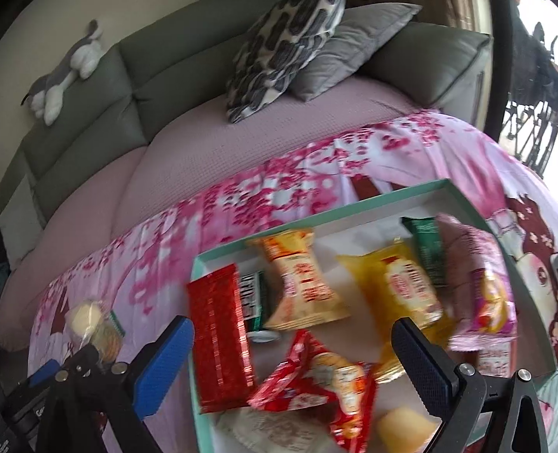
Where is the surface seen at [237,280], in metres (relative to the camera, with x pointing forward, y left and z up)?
(0.191, 0.034, -0.044)

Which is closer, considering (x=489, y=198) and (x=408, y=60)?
(x=489, y=198)

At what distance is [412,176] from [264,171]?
8.31 inches

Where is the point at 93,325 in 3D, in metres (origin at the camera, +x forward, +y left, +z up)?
(0.232, 0.258, -0.126)

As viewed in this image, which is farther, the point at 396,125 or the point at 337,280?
the point at 396,125

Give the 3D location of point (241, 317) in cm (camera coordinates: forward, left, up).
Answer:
(17.1, 2.9, -6.9)

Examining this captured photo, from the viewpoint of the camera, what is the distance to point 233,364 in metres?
0.150

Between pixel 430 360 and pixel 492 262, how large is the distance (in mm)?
101

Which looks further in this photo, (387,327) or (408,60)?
(408,60)

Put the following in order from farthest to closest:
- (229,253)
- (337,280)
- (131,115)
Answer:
1. (131,115)
2. (229,253)
3. (337,280)

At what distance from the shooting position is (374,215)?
0.759 ft

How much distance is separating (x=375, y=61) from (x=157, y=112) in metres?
0.759

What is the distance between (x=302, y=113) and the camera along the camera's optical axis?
0.423 meters

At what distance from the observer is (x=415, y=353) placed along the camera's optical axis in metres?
0.073

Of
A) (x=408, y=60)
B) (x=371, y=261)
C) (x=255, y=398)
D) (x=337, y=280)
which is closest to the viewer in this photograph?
(x=255, y=398)

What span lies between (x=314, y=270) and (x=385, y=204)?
10.6 centimetres

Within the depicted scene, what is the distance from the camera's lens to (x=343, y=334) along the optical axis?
17.5 cm

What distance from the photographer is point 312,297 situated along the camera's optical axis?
169 millimetres

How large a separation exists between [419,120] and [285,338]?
0.398m

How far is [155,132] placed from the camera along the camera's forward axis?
80.3 cm

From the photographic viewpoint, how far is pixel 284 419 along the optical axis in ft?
0.420

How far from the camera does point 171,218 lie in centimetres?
35.4

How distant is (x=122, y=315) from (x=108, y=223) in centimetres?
34.6
